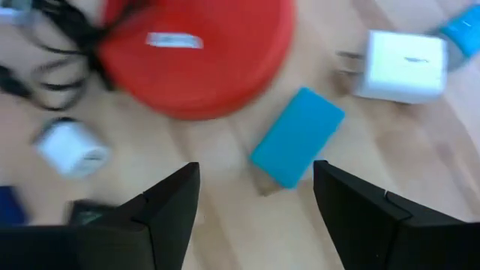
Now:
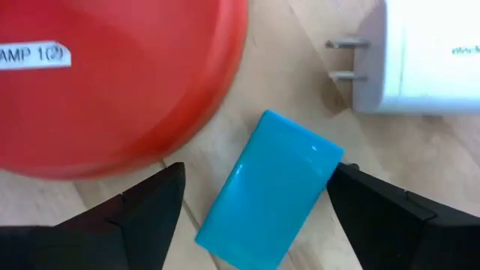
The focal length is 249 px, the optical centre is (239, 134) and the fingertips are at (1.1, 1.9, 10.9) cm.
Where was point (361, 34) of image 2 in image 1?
[357, 50]
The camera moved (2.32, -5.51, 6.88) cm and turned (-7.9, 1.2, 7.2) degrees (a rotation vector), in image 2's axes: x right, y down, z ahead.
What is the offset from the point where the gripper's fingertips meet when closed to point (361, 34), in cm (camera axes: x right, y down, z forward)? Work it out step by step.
Match in image 1: (357, 50)
Lens distortion: small
With the camera's turn undone = (357, 50) rotated by (7.9, -1.2, -7.2) degrees = (344, -4)
Disparity in y = -4 - 34 = -38 px
Pixels from centre = -4 - 134 = -138 px
Depth = (focal length * move down - pixels from centre * move ahead) / disparity = (249 * (-5.51) - (-138) * 6.88) / (-38) = (-1371.99 - (-949.44)) / (-38) = -422.55 / (-38) = 11.1 cm
Right of the camera = (x - centre x) * depth / focal length = (361 - 239) * 11.1 / 249 = 5.4 cm
Down from the camera = (y - centre y) * depth / focal length = (34 - 134) * 11.1 / 249 = -4.5 cm
From the fingertips = (right, down, depth) - fingertips = (5.4, -4.5, 11.1) - (1.1, 1.9, 10.9) = (4.3, -6.4, 0.2) cm
Between the fingers? no
